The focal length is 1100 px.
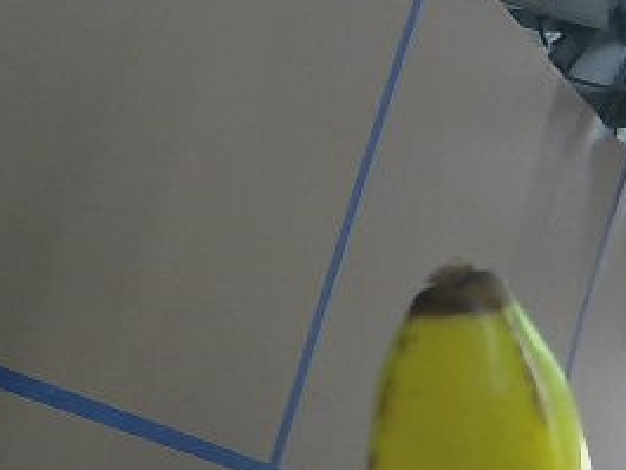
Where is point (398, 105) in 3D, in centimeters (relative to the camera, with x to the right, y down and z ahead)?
(6.0, -9.2, 78.0)

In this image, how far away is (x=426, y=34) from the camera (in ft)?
2.628

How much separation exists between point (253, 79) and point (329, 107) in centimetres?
8.0

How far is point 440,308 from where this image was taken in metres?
0.190

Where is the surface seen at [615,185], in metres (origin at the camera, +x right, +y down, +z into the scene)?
(0.289, -0.050, 1.101)

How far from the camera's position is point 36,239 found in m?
0.533

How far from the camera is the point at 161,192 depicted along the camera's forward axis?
0.600 m

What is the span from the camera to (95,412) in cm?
57.9

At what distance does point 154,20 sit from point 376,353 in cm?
31.9

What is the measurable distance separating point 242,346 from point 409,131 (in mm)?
220

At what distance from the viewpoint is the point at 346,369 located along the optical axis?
765mm

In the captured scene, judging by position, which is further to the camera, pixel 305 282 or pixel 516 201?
pixel 516 201

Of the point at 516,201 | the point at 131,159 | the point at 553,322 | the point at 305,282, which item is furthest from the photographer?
the point at 553,322

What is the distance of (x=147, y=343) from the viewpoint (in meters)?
0.606

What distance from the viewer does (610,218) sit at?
3.619ft

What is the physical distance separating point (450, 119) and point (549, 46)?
13.60 inches

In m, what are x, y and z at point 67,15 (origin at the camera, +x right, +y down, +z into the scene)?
(-0.122, -0.109, 0.530)

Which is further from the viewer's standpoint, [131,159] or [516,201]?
[516,201]

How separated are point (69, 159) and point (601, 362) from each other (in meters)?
0.715

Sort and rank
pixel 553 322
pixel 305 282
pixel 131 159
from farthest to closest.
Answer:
pixel 553 322 > pixel 305 282 > pixel 131 159

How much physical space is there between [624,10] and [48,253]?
0.853 m

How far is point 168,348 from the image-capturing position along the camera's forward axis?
61.9 centimetres
